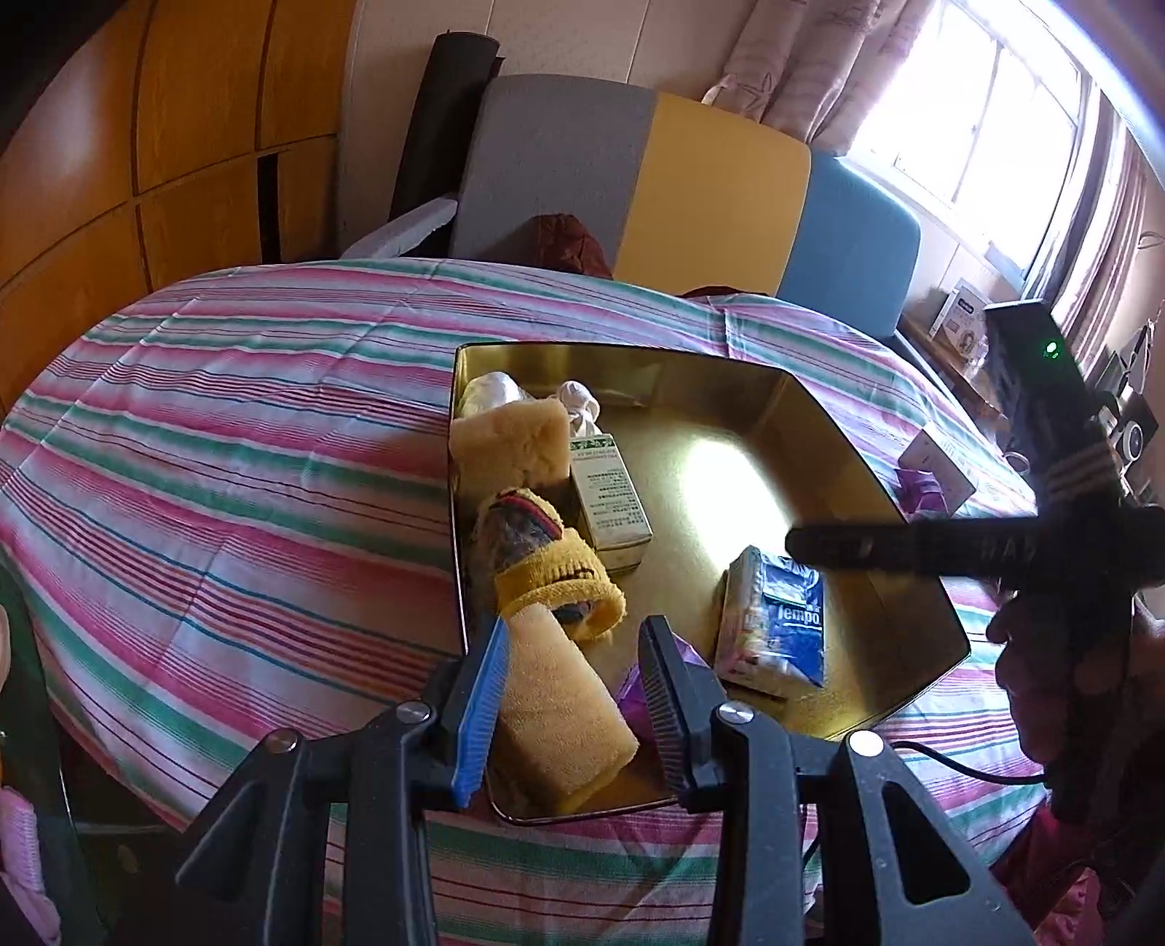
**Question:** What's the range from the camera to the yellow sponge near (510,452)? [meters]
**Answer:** 0.206

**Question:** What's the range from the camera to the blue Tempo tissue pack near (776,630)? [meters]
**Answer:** 0.186

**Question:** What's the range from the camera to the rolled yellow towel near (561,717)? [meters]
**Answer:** 0.129

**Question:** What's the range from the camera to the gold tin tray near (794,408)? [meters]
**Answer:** 0.337

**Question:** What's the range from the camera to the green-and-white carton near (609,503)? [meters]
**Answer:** 0.224

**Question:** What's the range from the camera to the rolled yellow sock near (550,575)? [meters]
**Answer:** 0.180

